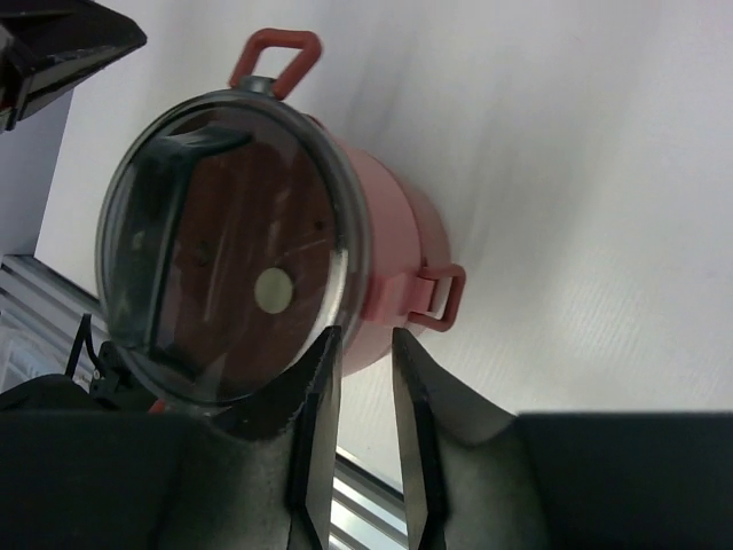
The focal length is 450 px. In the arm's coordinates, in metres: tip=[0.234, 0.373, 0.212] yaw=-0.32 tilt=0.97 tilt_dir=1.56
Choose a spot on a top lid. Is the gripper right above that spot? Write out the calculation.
Top lid: at (233, 243)
Where the gripper would land: (450, 319)
Gap right in the picture ≈ -0.077 m
Gap up in the picture ≈ 0.039 m
Picture right, in the arm's axes = (cos(yaw), sin(yaw)) = (cos(-0.32), sin(-0.32)) = (0.949, -0.315)
Picture up, in the arm's axes = (-sin(yaw), cos(yaw)) = (0.315, 0.949)
Move = gap right × picture right + gap up × picture up = -0.077 × (0.949, -0.315) + 0.039 × (0.315, 0.949) = (-0.061, 0.061) m
Goal = tip + move = (0.234, 0.373) + (-0.061, 0.061) = (0.173, 0.434) m
Distance to move = √((-0.061)² + 0.061²) = 0.086 m
Lined up (within 0.02 m)? 0.086 ≥ 0.02, so no
